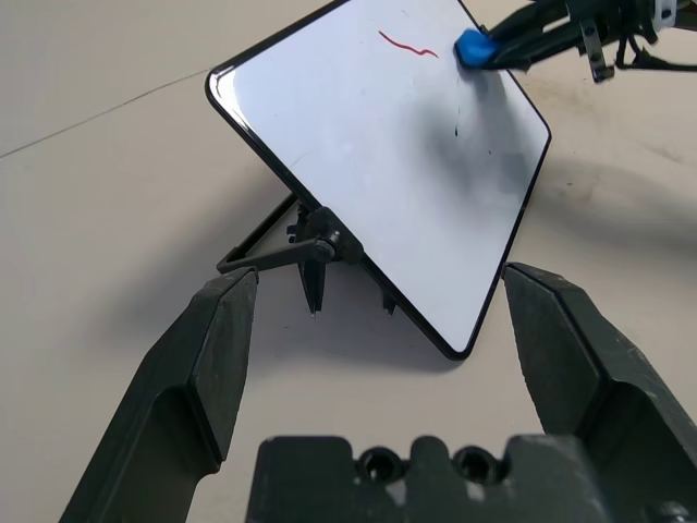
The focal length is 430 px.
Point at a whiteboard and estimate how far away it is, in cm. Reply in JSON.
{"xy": [422, 149], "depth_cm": 27.8}
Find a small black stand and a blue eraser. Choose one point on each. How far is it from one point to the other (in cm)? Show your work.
Small black stand: pixel (320, 240), depth ≈ 21.3 cm
Blue eraser: pixel (475, 48), depth ≈ 33.5 cm
Gap across the image ≈ 19.3 cm
Depth gap = 33.5 - 21.3 = 12.2 cm
Straight-line distance = sqrt(gap across the image^2 + depth gap^2) = sqrt(19.3^2 + 12.2^2) = 22.8 cm
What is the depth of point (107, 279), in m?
0.274
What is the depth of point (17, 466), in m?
0.197
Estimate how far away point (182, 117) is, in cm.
41.9
